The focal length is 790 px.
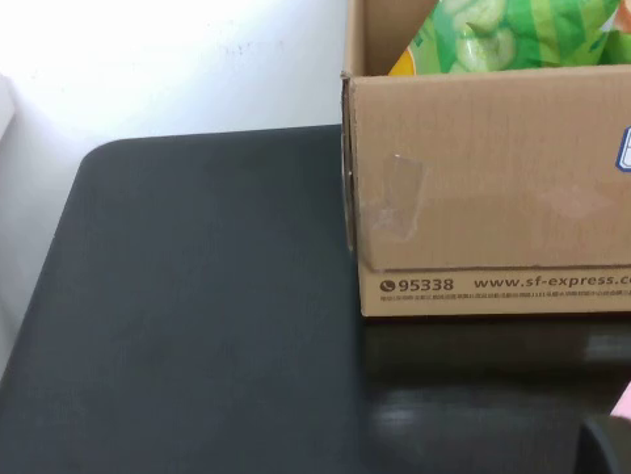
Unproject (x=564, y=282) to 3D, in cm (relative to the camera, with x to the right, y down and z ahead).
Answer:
(10.8, 2.0, 34.5)

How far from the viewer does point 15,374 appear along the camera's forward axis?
35.4 cm

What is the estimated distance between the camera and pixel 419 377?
33.5cm

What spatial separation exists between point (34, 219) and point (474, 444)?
1.403ft

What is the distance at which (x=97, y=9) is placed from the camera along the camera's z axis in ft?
1.700

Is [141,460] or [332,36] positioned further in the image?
[332,36]

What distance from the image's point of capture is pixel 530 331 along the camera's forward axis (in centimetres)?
35.4

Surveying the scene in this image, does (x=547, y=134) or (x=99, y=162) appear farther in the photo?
(x=99, y=162)

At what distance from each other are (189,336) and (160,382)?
0.030m

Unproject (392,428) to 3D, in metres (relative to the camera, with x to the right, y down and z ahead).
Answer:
(0.031, 0.077, 0.314)

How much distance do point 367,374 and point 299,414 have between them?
0.035 metres

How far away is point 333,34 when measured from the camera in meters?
0.520

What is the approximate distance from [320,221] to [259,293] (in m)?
0.065

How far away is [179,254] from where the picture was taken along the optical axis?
0.415 m

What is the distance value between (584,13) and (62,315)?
0.874 ft

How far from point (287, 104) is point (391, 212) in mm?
239

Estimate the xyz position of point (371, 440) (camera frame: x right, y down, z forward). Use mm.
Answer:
(22, 80, 310)

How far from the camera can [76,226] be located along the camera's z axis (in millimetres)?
439

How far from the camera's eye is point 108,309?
15.04 inches

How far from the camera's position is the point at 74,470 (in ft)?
1.007
